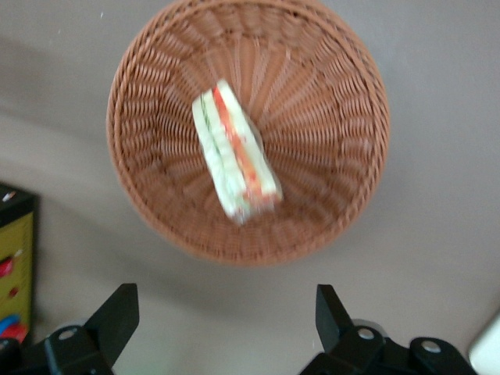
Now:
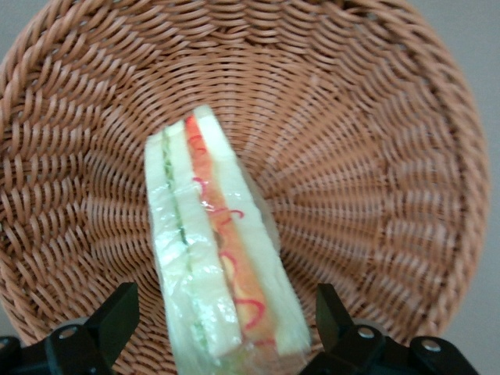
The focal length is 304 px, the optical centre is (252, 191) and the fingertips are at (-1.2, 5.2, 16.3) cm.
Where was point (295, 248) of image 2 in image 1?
[285, 161]
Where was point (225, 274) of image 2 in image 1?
[238, 164]
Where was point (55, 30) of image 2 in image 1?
[141, 52]
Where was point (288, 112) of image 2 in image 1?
[273, 77]
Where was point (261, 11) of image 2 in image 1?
[249, 19]
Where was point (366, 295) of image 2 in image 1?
[331, 187]
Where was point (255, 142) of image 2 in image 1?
[255, 98]
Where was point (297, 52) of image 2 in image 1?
[275, 39]
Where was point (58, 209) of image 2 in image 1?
[147, 149]
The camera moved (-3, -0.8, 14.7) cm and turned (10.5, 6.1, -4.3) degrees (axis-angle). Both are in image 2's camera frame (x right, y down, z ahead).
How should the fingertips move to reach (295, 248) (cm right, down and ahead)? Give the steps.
In image 1: (285, 161)
Lens distortion: small
Without the rotation = (285, 161) rotated by (-10.5, -6.1, 4.3) degrees = (252, 218)
Shift in x = 252 − 295 = -43 px
Pixels from centre = 252 − 252 = 0 px
Depth = (focal length × move right − pixels from centre × move ahead) / shift = (304 × (-3) − 0 × 14.7) / (-43) = (-912 − 0) / (-43) = -912 / (-43) = 21.2 cm
Right of the camera = (x − centre x) × depth / focal length = (295 − 252) × 21.2 / 304 = 3.0 cm
Down from the camera = (y − centre y) × depth / focal length = (248 − 191) × 21.2 / 304 = 4.0 cm
From the fingertips = (right, down, depth) − fingertips = (3.0, 4.0, 21.2) − (-1.2, 5.2, 16.3) = (4.2, -1.2, 4.9) cm
Would the fingertips close on that exact spot? no
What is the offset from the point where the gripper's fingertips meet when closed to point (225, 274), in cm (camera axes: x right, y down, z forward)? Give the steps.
In image 1: (238, 164)
Lens distortion: small
Without the rotation = (238, 164) rotated by (-10.5, -6.1, 4.3) degrees = (205, 218)
Shift in y = 218 − 274 = -56 px
Pixels from centre = 218 − 191 = 27 px
Depth = (focal length × move down − pixels from centre × move ahead) / shift = (304 × (-0.8) − 27 × 14.7) / (-56) = (-243.2 − 396.9) / (-56) = -640.1 / (-56) = 11.4 cm
Right of the camera = (x − centre x) × depth / focal length = (225 − 252) × 11.4 / 304 = -1.0 cm
Down from the camera = (y − centre y) × depth / focal length = (274 − 191) × 11.4 / 304 = 3.1 cm
From the fingertips = (right, down, depth) − fingertips = (-1.0, 3.1, 11.4) − (-1.2, 5.2, 16.3) = (0.2, -2.1, -4.9) cm
Would the fingertips close on that exact spot? no
